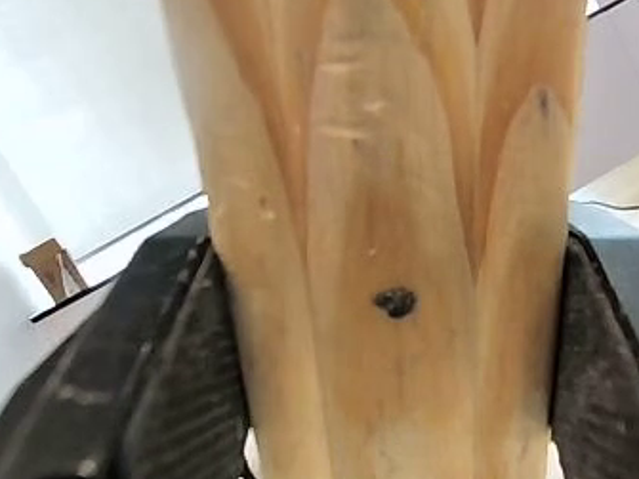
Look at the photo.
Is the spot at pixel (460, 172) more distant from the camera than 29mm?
Yes
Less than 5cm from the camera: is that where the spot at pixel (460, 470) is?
No
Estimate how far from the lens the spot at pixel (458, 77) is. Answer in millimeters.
59mm
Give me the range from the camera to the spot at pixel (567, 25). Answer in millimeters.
58mm
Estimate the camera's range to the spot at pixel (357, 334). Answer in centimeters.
7.2cm
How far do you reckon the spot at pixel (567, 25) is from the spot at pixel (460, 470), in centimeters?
5.9cm
